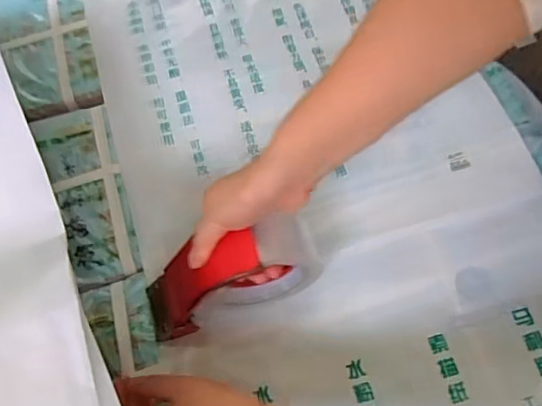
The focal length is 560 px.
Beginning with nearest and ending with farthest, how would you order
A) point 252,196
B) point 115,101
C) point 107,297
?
1. point 252,196
2. point 107,297
3. point 115,101

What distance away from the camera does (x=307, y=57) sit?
0.642m

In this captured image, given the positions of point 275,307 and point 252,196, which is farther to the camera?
point 275,307

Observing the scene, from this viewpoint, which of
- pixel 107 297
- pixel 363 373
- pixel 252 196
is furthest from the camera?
pixel 107 297

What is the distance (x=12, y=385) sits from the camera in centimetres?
30.4

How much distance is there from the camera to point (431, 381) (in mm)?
493

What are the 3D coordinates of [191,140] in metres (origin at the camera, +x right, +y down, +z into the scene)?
(-0.086, -0.067, 0.607)

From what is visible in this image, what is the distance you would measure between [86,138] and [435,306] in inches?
16.06

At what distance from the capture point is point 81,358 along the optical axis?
32.2 centimetres

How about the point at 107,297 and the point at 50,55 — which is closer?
the point at 107,297

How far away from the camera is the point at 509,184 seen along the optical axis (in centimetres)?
55.1

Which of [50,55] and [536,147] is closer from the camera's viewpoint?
[536,147]

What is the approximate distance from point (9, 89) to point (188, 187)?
0.651 ft

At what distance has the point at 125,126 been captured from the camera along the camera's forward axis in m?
0.622

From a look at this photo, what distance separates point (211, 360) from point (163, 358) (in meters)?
0.045

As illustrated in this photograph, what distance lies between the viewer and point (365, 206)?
56.0cm

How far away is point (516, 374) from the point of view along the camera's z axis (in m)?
0.490

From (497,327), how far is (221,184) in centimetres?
28.5

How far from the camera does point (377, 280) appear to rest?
530mm

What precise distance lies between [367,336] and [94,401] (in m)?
0.275

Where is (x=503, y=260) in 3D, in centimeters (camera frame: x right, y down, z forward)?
(21.9, 5.5, 53.1)

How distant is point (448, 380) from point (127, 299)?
0.308 meters

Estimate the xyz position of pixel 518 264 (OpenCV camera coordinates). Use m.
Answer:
(0.232, 0.058, 0.528)
